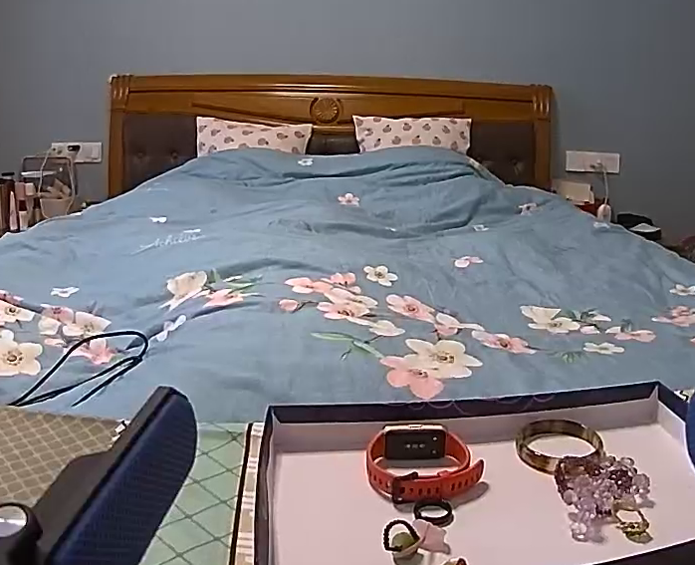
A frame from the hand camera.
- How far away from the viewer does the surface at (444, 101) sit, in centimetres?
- Roughly 231.6 cm
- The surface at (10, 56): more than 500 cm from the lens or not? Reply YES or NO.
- NO
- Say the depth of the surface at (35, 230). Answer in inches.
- Roughly 53.4 in
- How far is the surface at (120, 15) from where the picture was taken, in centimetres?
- Roughly 231.4 cm
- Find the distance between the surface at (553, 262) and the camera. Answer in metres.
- Roughly 1.302 m
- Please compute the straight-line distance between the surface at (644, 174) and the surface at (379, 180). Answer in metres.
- Roughly 1.296 m
